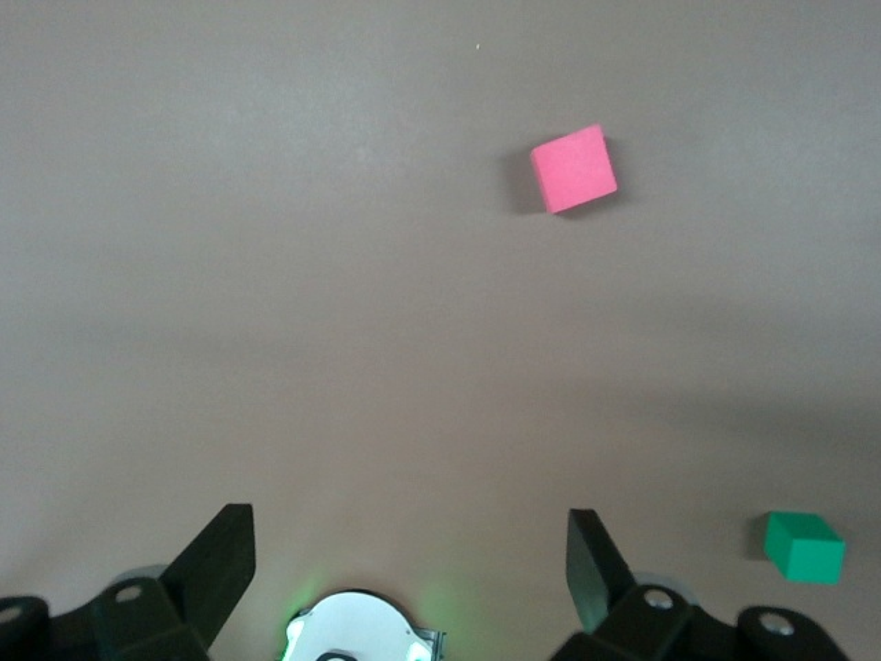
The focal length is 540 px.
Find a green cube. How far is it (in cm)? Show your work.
Pixel: (805, 550)
Endpoints: (801, 581), (808, 514)
Size in the image = √((808 − 801)² + (581 − 514)²) = 67 px
Real size ≈ 7.0 cm
Depth = focal length × real size / size in the image = 540 × 7.0 / 67 = 56.4 cm
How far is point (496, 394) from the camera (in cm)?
59.0
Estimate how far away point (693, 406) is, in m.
0.566
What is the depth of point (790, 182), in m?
0.500
